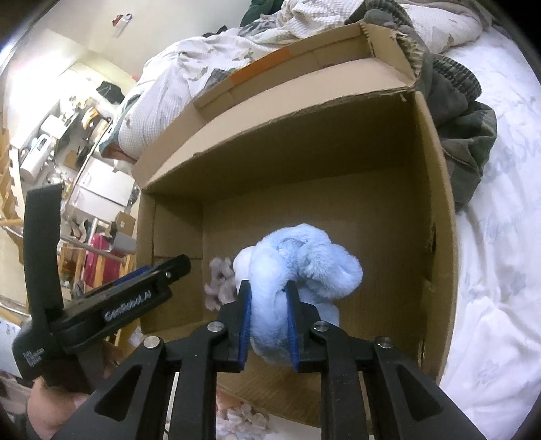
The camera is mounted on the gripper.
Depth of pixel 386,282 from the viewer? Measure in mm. Roughly 155 mm from the viewpoint.
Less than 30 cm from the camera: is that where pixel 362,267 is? yes
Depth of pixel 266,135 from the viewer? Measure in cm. Estimated at 12.4 cm.
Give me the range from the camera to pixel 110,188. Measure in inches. About 79.1 in from the camera.
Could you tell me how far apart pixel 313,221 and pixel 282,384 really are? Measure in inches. They're about 5.9 in apart.
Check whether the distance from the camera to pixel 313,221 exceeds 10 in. no
